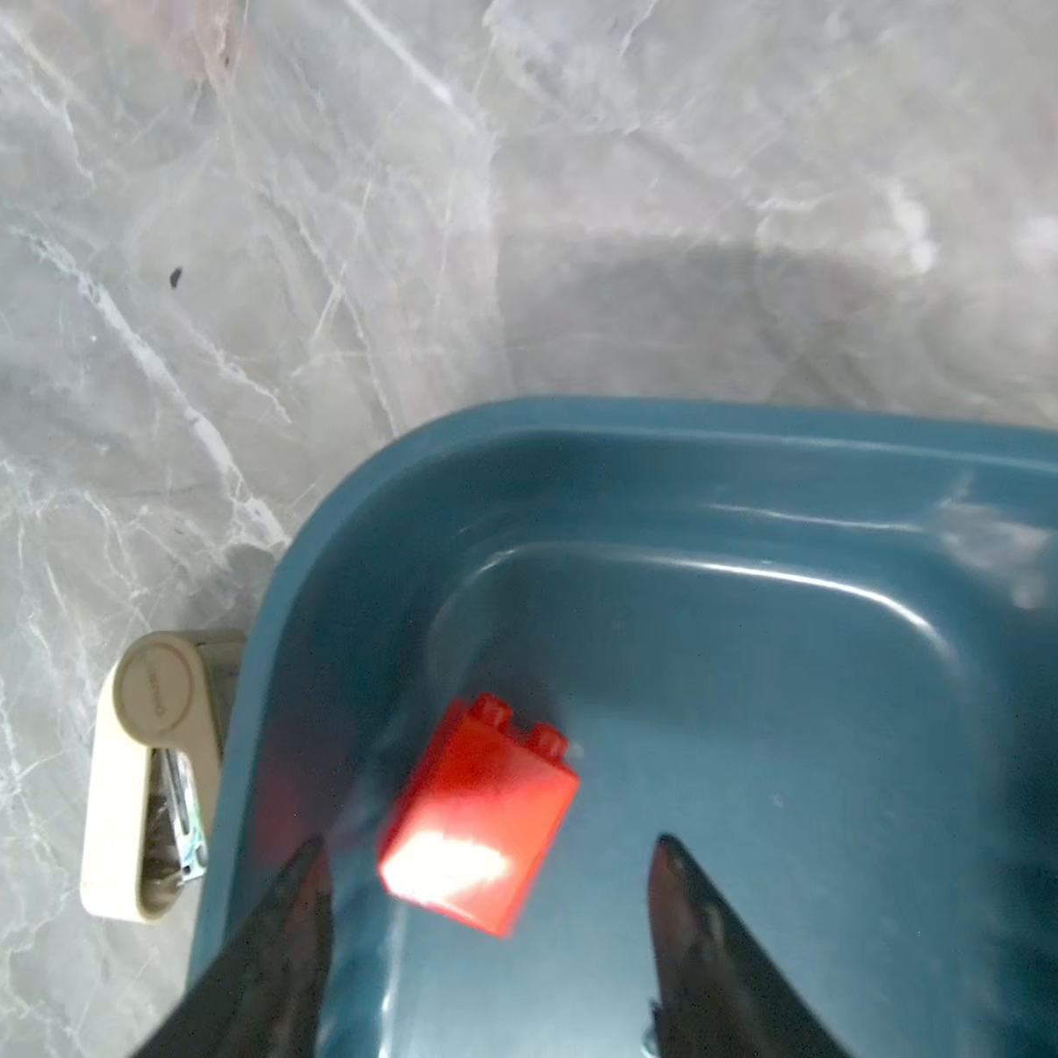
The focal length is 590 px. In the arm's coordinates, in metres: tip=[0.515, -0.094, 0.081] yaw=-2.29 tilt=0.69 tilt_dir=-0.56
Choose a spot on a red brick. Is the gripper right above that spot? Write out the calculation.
Red brick: pixel (476, 817)
Where the gripper would land: (521, 819)
Error right in the picture ≈ -0.009 m
Error up in the picture ≈ 0.000 m
Picture right, in the arm's axes = (cos(yaw), sin(yaw)) = (cos(-2.29), sin(-2.29)) = (-0.659, -0.752)
Picture up, in the arm's axes = (-sin(yaw), cos(yaw)) = (0.752, -0.659)
Move = error right × picture right + error up × picture up = -0.009 × (-0.659, -0.752) + 0.000 × (0.752, -0.659) = (0.006, 0.007) m
Goal = tip + move = (0.515, -0.094) + (0.006, 0.007) = (0.521, -0.087) m
Length of the move = √(0.006² + 0.007²) = 0.009 m
Lined up (within 0.02 m)? 0.009 < 0.02, so yes
